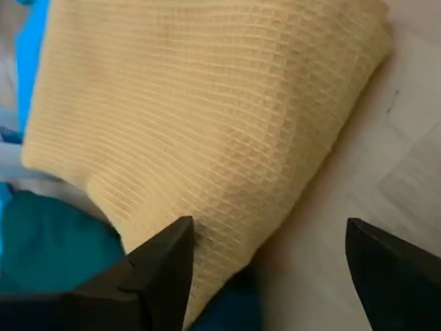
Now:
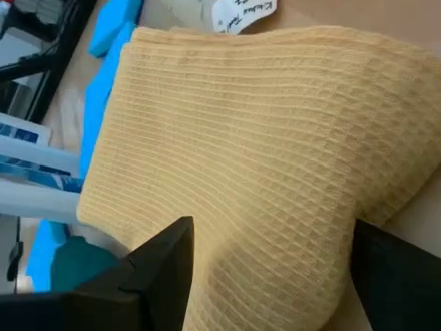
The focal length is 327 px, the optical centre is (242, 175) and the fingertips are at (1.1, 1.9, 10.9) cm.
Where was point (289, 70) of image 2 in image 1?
out of view
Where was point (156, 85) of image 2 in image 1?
[94, 19]
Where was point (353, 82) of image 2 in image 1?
[288, 8]
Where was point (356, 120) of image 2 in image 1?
[294, 45]
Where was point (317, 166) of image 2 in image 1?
[264, 89]
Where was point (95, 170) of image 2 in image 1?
[38, 113]
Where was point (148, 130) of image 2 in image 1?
[90, 67]
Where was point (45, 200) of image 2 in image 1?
out of view
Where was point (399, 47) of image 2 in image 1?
out of view
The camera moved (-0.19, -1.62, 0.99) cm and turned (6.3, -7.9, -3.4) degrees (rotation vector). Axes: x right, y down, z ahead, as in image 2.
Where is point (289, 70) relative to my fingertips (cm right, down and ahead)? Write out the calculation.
Match in image 1: out of view, so can't triangulate
Depth ≈ 10.9 cm
Right of the camera = (x − centre x) × depth / focal length = (289 − 242) × 10.9 / 327 = 1.6 cm
Down from the camera = (y − centre y) × depth / focal length = (70 − 175) × 10.9 / 327 = -3.5 cm
Offset = (right, down, depth) − fingertips = (1.6, -3.5, 10.9) − (1.1, 1.9, 10.9) = (0.5, -5.4, 0.0) cm
If I closed now, would that point be between the fingertips? no
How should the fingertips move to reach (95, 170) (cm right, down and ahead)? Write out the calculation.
Match in image 1: (38, 113)
Lens distortion: small
With the camera's turn undone = (38, 113) rotated by (-6.3, 7.9, 3.4) degrees = (101, 143)
Shift in y = 143 − 170 = -27 px
Pixels from centre = 143 − 175 = -32 px
Depth = (focal length × move down − pixels from centre × move ahead) / shift = (327 × (-1.62) − (-32) × 0.99) / (-27) = (-529.74 − (-31.68)) / (-27) = -498.06 / (-27) = 18.4 cm
Right of the camera = (x − centre x) × depth / focal length = (95 − 242) × 18.4 / 327 = -8.3 cm
Down from the camera = (y − centre y) × depth / focal length = (170 − 175) × 18.4 / 327 = -0.3 cm
Offset = (right, down, depth) − fingertips = (-8.3, -0.3, 18.4) − (1.1, 1.9, 10.9) = (-9.4, -2.2, 7.5) cm
If I closed now, would that point be between the fingertips? no
